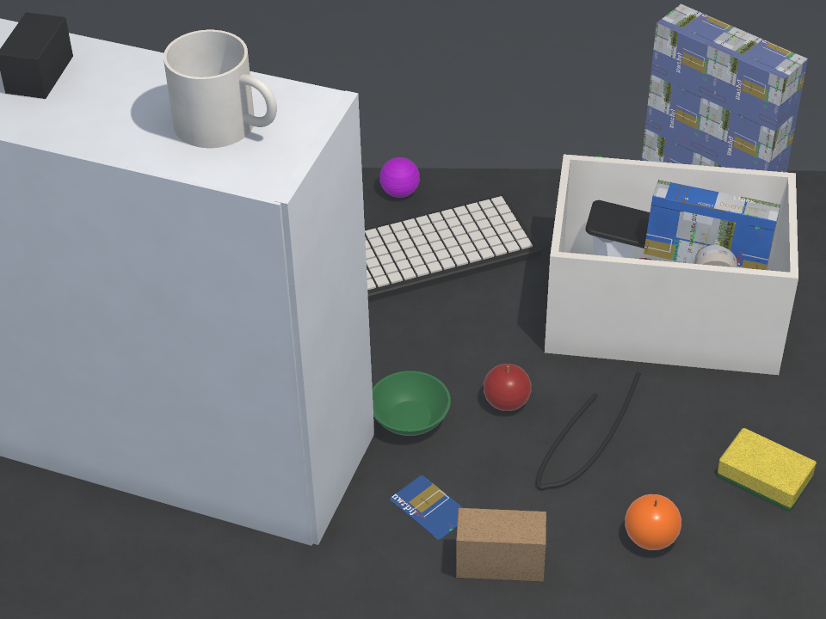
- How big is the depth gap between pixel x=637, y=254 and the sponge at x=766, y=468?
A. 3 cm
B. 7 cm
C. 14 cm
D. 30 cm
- D
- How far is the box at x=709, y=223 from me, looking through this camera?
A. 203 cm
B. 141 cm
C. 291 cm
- A
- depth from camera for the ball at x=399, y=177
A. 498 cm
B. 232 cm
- B
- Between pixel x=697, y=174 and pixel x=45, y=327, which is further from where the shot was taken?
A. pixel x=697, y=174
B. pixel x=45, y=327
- A
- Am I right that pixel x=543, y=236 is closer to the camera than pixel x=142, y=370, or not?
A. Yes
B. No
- B
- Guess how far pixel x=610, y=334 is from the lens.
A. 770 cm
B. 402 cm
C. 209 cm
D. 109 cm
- C
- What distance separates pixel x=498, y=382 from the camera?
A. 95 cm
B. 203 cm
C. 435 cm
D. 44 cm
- B
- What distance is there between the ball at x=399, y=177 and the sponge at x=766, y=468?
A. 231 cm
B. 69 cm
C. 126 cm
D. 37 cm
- B
